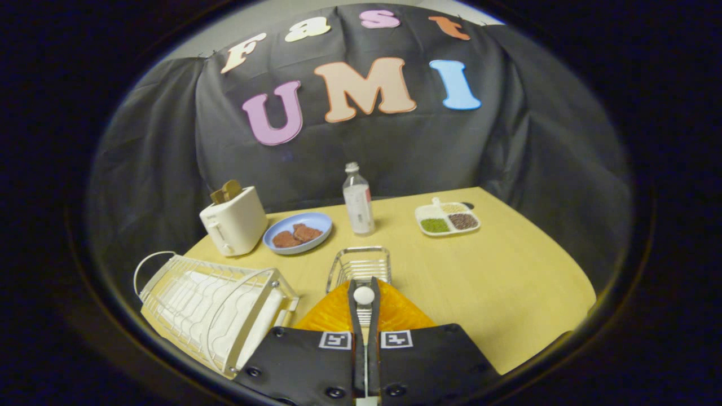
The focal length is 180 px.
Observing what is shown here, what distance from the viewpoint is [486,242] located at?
337 millimetres

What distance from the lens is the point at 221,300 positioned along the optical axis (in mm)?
244

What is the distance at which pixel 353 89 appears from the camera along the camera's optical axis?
22.61 inches

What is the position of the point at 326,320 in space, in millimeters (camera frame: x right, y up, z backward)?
(-20, -70, -83)

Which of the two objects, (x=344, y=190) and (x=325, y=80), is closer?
(x=344, y=190)

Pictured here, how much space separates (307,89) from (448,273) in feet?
2.768

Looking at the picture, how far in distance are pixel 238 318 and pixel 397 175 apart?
0.734m

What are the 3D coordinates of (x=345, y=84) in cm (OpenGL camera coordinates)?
(-7.3, 56.8, -56.4)

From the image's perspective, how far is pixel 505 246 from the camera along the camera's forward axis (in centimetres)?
30.7

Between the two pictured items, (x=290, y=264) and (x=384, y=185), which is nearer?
(x=290, y=264)

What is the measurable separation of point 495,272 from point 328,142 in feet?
2.360

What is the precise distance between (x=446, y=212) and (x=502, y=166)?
0.503 meters

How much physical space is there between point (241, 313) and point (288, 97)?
0.843m

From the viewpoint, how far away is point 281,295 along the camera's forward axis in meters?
0.257

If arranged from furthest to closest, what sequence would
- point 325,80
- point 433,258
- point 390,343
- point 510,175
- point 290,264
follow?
point 510,175, point 325,80, point 290,264, point 433,258, point 390,343

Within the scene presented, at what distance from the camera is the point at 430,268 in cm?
31.4

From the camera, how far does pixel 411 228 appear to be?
0.460 m

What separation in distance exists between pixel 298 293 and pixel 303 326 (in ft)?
0.879

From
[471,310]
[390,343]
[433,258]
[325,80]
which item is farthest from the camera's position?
[325,80]

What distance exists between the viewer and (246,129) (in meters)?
0.652

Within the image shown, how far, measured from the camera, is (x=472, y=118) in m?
0.581

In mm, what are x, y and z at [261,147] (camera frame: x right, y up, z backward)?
(-459, 321, -694)

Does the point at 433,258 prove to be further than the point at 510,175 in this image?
No
